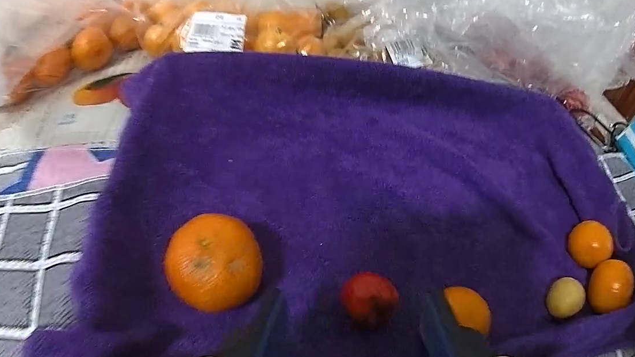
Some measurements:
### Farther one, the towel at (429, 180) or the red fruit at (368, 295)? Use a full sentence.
Looking at the towel at (429, 180) and the red fruit at (368, 295), the one further back is the towel.

